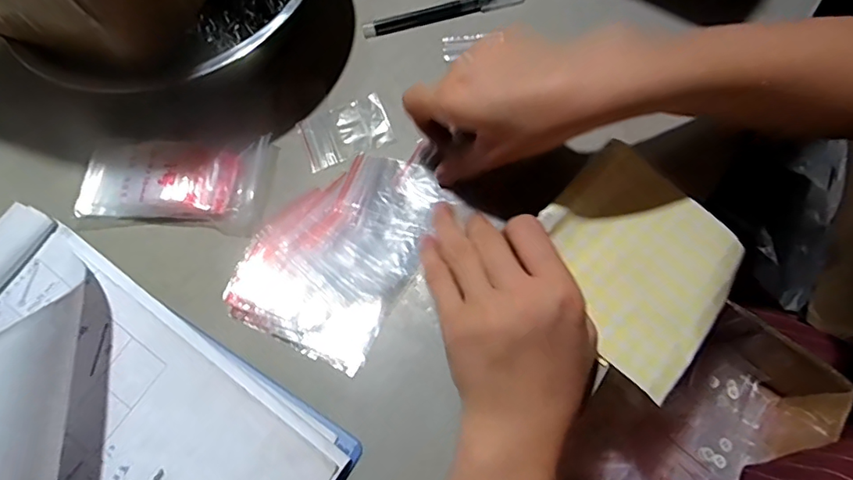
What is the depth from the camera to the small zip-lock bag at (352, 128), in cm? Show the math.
Opposite edges: (306, 148), (387, 115)
Actual span across the view ≈ 6.9 cm
Apparent span = √((387 − 306)² + (148 − 115)²) = 87 px
Focal length ≈ 510 px
Distance from the camera = focal length × actual span / apparent span = 510 × 6.9 / 87 = 40.4 cm
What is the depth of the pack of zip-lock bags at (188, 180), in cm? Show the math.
Opposite edges: (83, 178), (270, 188)
Actual span across the view ≈ 14.3 cm
Apparent span = √((270 − 83)² + (188 − 178)²) = 187 px
Distance from the camera = focal length × actual span / apparent span = 510 × 14.3 / 187 = 39.0 cm
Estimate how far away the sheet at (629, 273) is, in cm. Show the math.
Opposite edges: (544, 209), (703, 342)
Actual span across the view ≈ 13.5 cm
Apparent span = √((703 − 544)² + (342 − 209)²) = 207 px
Distance from the camera = focal length × actual span / apparent span = 510 × 13.5 / 207 = 33.3 cm
